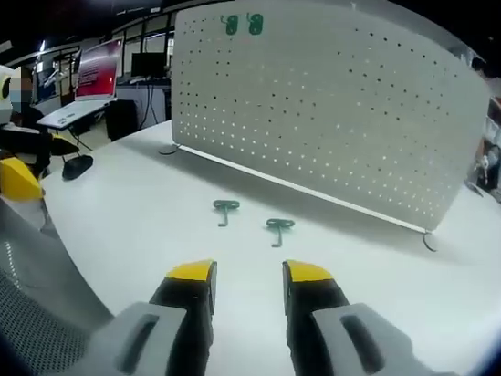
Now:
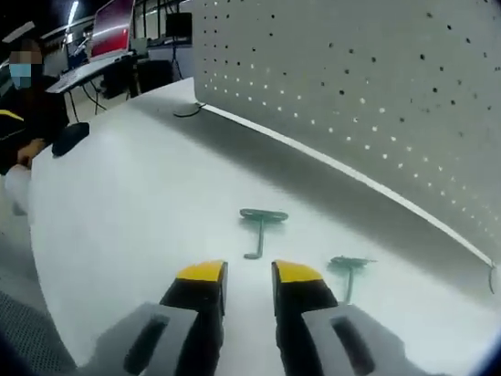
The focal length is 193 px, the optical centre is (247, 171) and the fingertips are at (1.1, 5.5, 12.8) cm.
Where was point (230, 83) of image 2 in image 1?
[200, 131]
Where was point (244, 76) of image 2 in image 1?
[211, 127]
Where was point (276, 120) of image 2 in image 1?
[240, 157]
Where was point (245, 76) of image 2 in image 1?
[212, 127]
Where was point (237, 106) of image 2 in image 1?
[207, 147]
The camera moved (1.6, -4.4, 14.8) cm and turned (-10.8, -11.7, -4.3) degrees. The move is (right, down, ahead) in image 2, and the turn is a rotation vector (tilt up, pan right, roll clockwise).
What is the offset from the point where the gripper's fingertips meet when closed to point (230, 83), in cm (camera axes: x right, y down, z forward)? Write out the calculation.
Match in image 1: (200, 131)
Lens distortion: small
Without the rotation = (200, 131) rotated by (10.8, 11.7, 4.3) degrees = (243, 91)
Disparity in x = 243 - 230 = 13 px
Pixels from centre = 243 - 247 = -4 px
Depth = (focal length · move right - pixels from centre · move ahead) / disparity = (193 · 1.6 - (-4) · 14.8) / 13 = (308.8 - (-59.2)) / 13 = 368 / 13 = 28.3 cm
Right of the camera ≈ -2.7 cm
Down from the camera ≈ -13.9 cm
From the fingertips = (right, down, depth) - fingertips = (-2.7, -13.9, 28.3) - (1.1, 5.5, 12.8) = (-3.8, -19.4, 15.5) cm
Between the fingers? no
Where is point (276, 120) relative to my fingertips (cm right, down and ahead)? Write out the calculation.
Match in image 1: (240, 157)
Lens distortion: small
Without the rotation = (240, 157) rotated by (10.8, 11.7, 4.3) degrees = (283, 120)
Disparity in x = 283 - 276 = 7 px, too small to triangulate
Depth ≈ 27.3 cm
Right of the camera ≈ 4.4 cm
Down from the camera ≈ -7.3 cm
From the fingertips = (right, down, depth) - fingertips = (4.4, -7.3, 27.3) - (1.1, 5.5, 12.8) = (3.3, -12.8, 14.5) cm
Between the fingers? no
